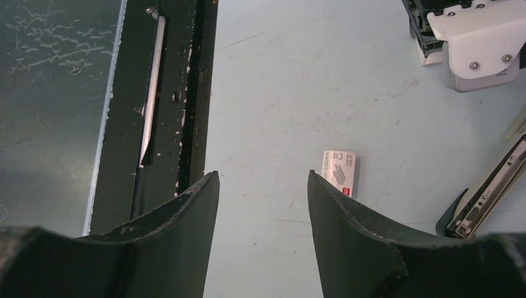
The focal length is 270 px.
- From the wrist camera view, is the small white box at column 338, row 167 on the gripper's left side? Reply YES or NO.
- NO
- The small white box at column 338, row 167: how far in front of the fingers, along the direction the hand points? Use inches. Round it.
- 4 inches ahead.
